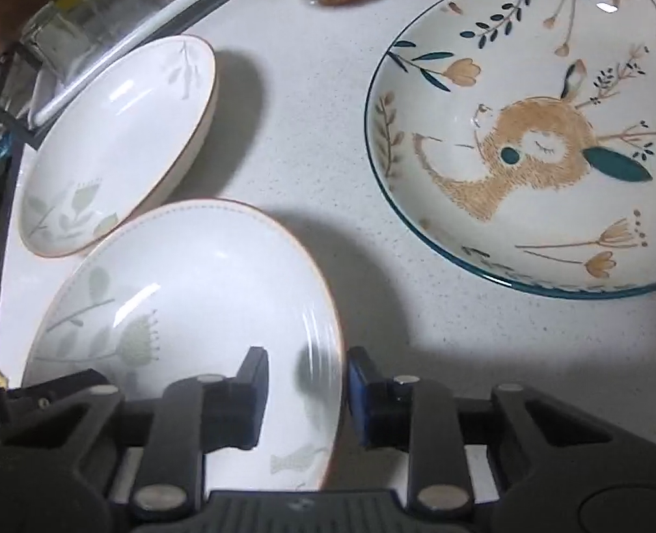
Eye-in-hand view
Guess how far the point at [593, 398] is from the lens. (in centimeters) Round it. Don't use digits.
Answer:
fifteen centimetres
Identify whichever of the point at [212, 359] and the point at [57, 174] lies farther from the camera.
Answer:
the point at [57, 174]
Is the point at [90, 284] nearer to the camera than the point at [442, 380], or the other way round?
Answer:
the point at [442, 380]
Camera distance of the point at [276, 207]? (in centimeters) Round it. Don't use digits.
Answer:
twenty-five centimetres
